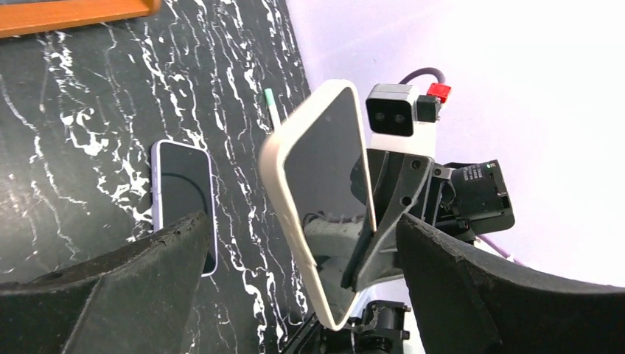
<question>what depth is point [32, 271] at
Report lengths in cm. Leave out the unit.</question>
<answer>23.1</answer>
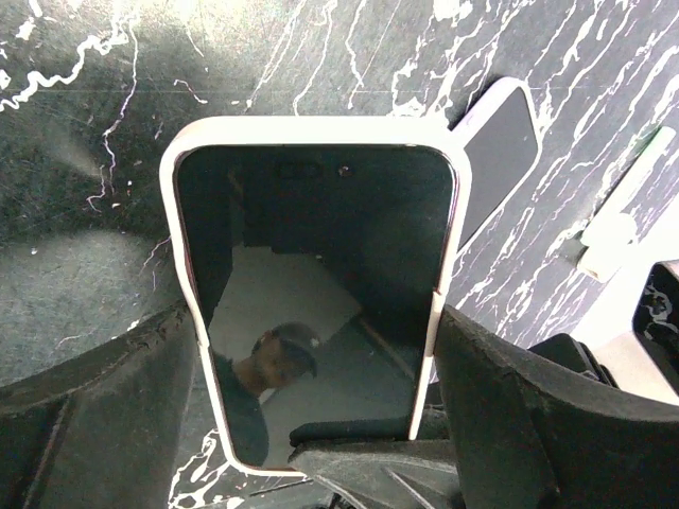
<question>what depth is point [602, 333] at
Report lengths in cm. Leave out the unit.</question>
<answer>62.5</answer>
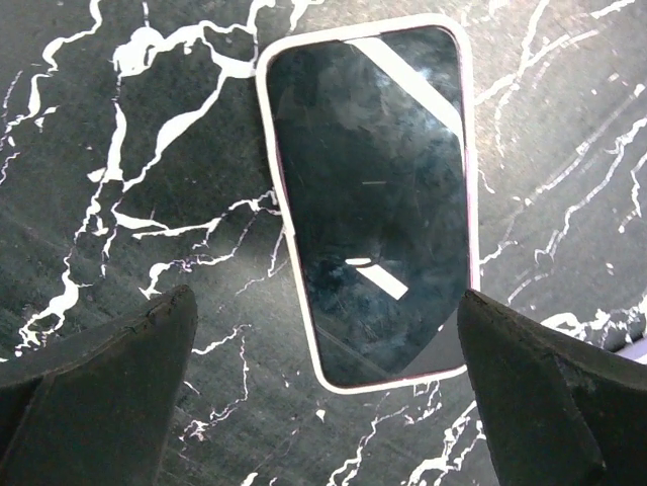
<question>what depth is point [443, 297] at
Report lengths in cm. Leave out the unit.</question>
<answer>18.8</answer>
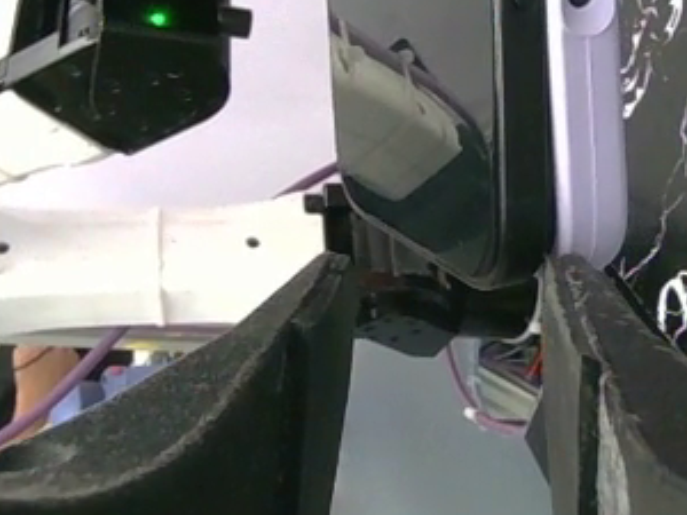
<question>what depth is point [179, 241] at
Report lengths in cm. Leave out the unit.</question>
<answer>52.5</answer>
